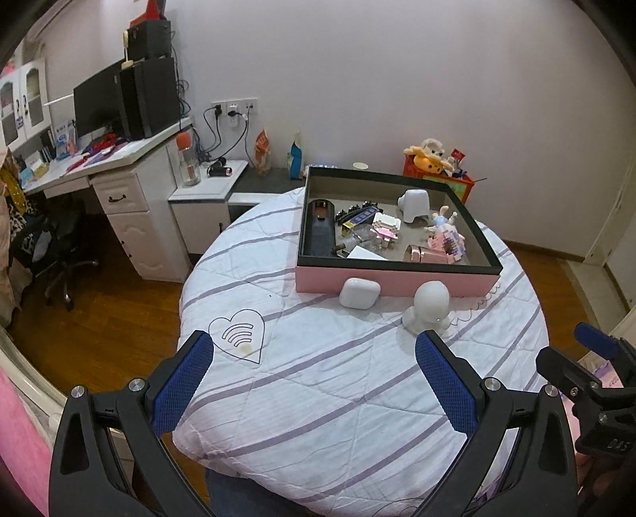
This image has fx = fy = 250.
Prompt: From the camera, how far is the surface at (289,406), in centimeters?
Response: approx. 20.0 centimeters

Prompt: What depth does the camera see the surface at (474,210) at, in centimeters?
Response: approx. 133.1 centimeters

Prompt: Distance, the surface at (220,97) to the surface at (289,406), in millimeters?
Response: approx. 1306 millimeters

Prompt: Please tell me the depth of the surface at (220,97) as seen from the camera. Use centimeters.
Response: approx. 96.8 centimeters

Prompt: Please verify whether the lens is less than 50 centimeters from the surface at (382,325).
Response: yes

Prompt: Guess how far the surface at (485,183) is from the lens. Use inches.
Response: approx. 46.6 inches

